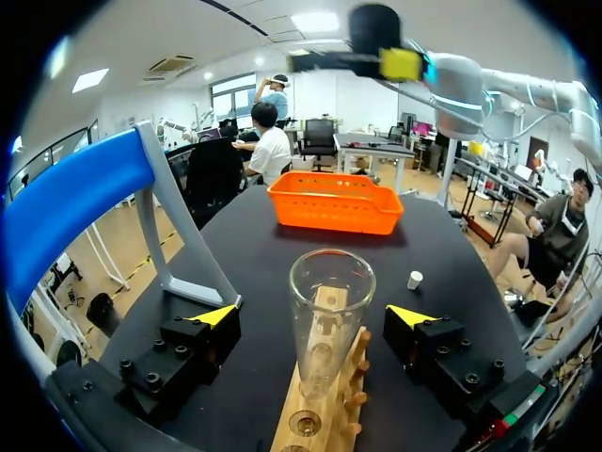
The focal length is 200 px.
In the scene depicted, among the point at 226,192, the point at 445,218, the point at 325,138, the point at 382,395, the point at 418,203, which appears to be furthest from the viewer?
the point at 325,138

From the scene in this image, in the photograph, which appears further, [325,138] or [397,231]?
[325,138]

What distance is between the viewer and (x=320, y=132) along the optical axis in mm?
2993

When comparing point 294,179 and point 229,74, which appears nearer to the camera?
point 294,179

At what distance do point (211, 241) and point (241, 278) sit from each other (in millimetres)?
152

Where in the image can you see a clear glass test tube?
(330, 312)

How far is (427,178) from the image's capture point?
11.488ft

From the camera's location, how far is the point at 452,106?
0.230 m

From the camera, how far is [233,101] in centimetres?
450.7

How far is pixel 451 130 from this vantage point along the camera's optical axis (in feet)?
0.885

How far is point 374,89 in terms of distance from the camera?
12.273 ft

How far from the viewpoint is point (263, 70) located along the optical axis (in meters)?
3.864

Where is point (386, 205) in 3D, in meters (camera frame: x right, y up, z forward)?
(0.201, 0.079, 0.502)

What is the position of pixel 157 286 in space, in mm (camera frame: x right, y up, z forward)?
(-291, -98, 289)

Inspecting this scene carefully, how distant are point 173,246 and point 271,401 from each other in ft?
6.658

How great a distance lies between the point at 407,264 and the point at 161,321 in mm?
446

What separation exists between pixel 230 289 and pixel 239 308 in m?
0.035

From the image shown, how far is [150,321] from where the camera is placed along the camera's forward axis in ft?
0.742
